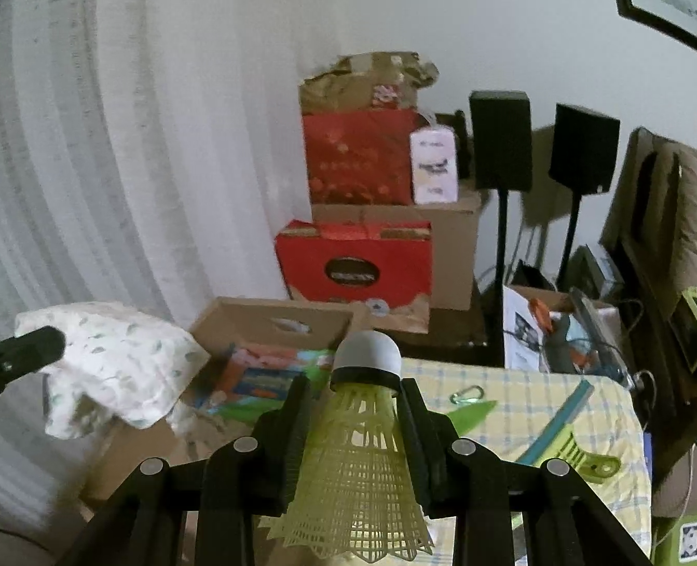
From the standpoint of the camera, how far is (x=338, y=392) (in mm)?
108

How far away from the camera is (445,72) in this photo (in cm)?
74.7

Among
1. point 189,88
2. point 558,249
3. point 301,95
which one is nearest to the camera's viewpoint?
point 189,88

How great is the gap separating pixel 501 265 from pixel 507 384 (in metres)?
0.580

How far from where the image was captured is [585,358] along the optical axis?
534 mm

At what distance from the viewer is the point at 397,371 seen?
0.112 metres

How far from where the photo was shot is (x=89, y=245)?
321 millimetres

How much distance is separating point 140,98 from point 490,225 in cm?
100.5

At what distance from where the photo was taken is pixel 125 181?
11.78 inches

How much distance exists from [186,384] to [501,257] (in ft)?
2.847

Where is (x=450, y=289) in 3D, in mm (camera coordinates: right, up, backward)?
(240, -13, -727)

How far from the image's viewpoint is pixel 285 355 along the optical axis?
0.436 metres

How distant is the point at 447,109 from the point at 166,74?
2.522 ft

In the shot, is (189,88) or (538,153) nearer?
(189,88)

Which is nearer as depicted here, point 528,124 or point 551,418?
point 551,418

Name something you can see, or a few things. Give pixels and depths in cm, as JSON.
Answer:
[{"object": "open cardboard box", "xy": [268, 321], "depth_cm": 44.1}, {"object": "checked tablecloth", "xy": [543, 399], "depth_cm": 32.9}, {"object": "yellow-green shuttlecock", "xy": [361, 456], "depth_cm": 9.0}]

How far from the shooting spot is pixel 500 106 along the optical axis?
0.542m

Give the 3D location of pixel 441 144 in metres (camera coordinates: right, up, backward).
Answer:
(0.191, 0.289, -0.599)
